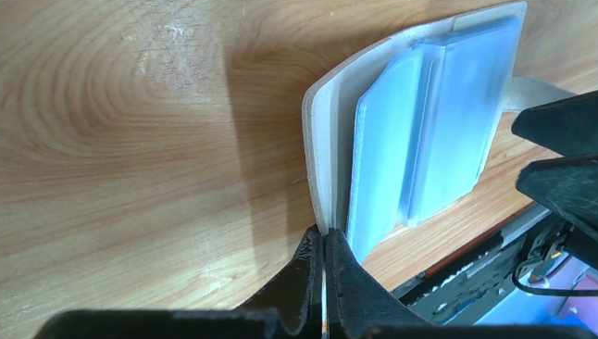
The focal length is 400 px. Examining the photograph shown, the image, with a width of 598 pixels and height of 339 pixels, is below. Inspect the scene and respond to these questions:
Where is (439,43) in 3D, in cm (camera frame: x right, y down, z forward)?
(5.6, -5.0, 15.7)

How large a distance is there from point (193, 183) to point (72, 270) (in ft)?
0.148

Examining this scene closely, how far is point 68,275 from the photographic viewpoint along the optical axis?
0.417 ft

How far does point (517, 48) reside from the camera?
21.5 cm

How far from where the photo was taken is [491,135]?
21.6 centimetres

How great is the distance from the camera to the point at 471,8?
17.7cm

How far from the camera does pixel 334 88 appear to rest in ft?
0.417

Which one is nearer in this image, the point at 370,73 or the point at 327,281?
the point at 327,281

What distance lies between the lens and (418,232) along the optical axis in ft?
0.810

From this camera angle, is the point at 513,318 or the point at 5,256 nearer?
the point at 5,256

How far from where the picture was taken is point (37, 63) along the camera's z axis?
3.89 inches

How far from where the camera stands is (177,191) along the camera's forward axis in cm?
13.5

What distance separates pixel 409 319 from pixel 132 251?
3.92 inches

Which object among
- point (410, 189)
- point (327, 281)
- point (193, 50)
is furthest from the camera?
point (410, 189)

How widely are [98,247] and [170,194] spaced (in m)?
0.027

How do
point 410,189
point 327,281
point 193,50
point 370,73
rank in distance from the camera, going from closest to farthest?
1. point 327,281
2. point 193,50
3. point 370,73
4. point 410,189

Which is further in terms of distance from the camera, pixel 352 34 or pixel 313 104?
pixel 352 34

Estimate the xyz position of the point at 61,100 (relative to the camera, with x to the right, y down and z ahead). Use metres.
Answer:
(-0.059, -0.017, 0.105)

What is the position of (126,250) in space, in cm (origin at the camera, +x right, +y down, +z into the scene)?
(-5.7, 2.7, 13.5)

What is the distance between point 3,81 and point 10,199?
0.031 metres

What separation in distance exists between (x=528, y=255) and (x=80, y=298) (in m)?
0.416

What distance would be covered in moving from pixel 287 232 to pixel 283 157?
0.124 ft

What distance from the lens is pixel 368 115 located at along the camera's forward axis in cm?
13.6
